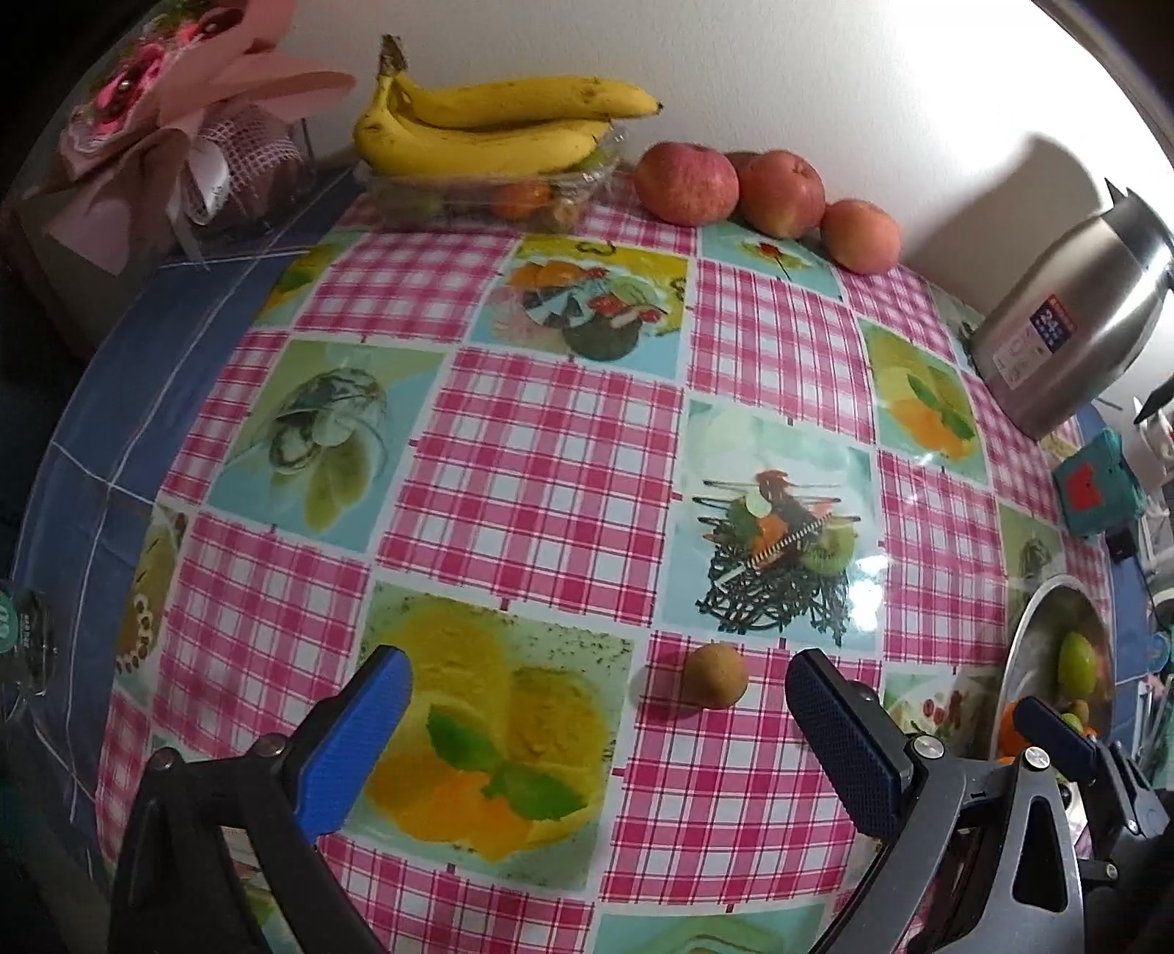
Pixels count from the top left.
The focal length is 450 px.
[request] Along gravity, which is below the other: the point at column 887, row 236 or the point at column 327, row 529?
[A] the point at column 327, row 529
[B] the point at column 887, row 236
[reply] A
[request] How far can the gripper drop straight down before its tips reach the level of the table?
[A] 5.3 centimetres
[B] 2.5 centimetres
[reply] A
